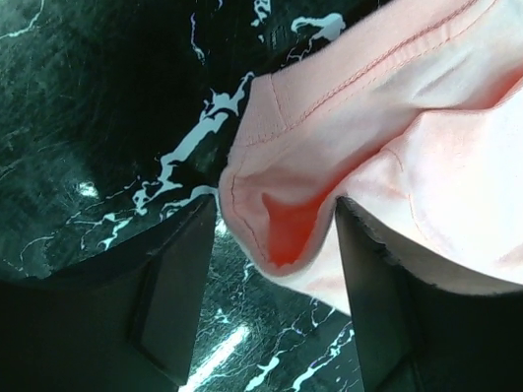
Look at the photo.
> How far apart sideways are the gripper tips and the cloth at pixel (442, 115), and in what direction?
7.1 cm to the right
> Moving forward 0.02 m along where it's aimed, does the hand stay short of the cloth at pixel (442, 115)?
yes
